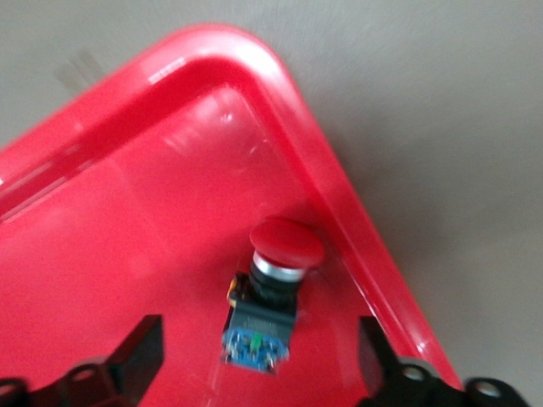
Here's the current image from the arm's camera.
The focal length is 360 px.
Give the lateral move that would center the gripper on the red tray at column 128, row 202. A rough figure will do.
left by 8 centimetres
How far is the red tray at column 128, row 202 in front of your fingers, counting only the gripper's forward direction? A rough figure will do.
approximately 4 centimetres
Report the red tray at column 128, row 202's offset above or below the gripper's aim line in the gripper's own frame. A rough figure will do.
up by 5 centimetres
